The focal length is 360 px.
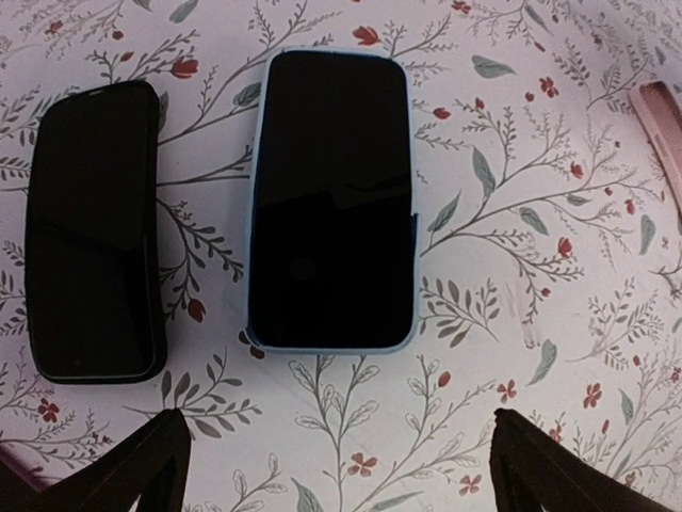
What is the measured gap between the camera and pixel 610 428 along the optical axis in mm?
171

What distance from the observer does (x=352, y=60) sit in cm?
17.1

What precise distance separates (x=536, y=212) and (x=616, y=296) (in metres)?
0.082

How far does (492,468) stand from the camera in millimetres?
88

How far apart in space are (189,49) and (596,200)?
0.867 feet

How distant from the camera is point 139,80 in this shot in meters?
0.158

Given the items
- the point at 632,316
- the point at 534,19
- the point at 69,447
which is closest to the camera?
the point at 69,447

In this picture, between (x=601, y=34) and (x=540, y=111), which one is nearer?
(x=540, y=111)

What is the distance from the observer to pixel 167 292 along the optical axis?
0.511ft

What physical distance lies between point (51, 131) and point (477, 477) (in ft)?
0.966

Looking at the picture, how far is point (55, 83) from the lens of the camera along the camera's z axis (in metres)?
0.163

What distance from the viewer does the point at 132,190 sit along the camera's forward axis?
0.149 meters

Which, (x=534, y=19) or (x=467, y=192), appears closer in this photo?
(x=467, y=192)

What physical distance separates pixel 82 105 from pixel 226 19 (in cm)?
9.7

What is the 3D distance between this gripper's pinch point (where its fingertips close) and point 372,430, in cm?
7.3

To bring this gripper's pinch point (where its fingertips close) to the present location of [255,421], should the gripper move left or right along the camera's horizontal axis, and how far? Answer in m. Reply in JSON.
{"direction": "left", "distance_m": 0.038}

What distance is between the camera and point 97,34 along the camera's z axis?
171 mm

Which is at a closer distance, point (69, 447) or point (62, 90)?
point (69, 447)

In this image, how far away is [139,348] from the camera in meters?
0.139

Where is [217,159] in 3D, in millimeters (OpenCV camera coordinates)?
(-59, -45, 167)

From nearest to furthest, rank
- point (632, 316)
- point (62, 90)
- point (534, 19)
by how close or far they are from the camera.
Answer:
1. point (62, 90)
2. point (632, 316)
3. point (534, 19)

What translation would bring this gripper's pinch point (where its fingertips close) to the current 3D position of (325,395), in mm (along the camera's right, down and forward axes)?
(-6, 14, 64)

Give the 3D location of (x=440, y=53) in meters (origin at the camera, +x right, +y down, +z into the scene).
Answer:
(0.062, -0.119, 0.192)

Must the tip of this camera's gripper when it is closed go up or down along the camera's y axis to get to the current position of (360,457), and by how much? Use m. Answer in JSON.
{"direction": "down", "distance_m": 0.046}

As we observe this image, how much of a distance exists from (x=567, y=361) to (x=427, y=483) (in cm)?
10.3

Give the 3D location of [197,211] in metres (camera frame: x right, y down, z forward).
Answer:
(-0.066, -0.019, 0.163)

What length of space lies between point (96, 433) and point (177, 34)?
225 mm
